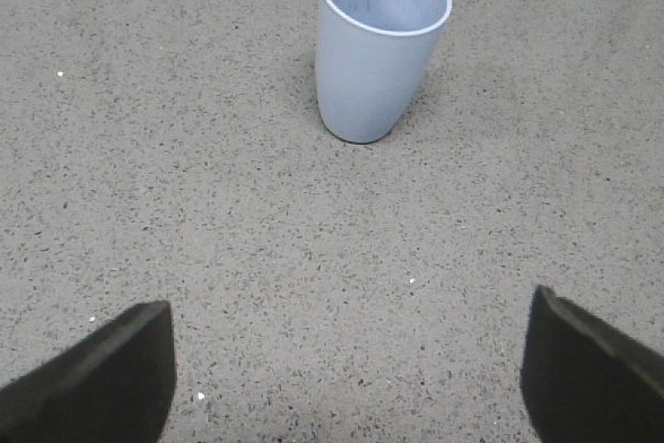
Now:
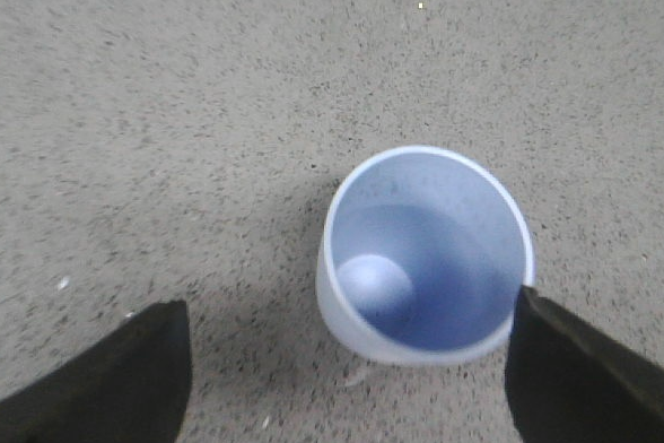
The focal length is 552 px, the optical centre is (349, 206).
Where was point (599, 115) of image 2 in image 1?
[527, 33]
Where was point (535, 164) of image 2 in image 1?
[479, 55]
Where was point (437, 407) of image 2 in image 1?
[405, 180]
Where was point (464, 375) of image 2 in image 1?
[426, 165]
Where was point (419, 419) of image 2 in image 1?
[392, 186]
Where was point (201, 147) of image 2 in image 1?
[236, 27]
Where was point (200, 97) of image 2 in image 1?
[237, 2]
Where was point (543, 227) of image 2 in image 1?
[486, 89]
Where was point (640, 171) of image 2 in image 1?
[560, 65]
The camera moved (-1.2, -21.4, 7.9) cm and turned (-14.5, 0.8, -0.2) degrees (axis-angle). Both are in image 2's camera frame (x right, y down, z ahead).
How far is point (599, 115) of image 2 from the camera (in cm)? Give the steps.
Match in image 1: (527, 33)
Lens distortion: small
Without the rotation = (527, 33) rotated by (14.5, -0.8, 0.2) degrees = (541, -136)
Shift in y = -136 - 115 = -251 px
Pixels from centre = -136 - 206 = -342 px
Depth = (focal length × move down - pixels from centre × move ahead) / shift = (552 × (-21.4) - (-342) × 7.9) / (-251) = (-11812.8 - (-2701.8)) / (-251) = -9111 / (-251) = 36.3 cm
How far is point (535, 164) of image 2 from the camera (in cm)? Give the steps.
Match in image 1: (479, 55)
Lens distortion: small
Without the rotation = (479, 55) rotated by (14.5, -0.8, 0.2) degrees = (486, -109)
Shift in y = -109 - 164 = -273 px
Pixels from centre = -109 - 206 = -315 px
Depth = (focal length × move down - pixels from centre × move ahead) / shift = (552 × (-21.4) - (-315) × 7.9) / (-273) = (-11812.8 - (-2488.5)) / (-273) = -9324.3 / (-273) = 34.2 cm
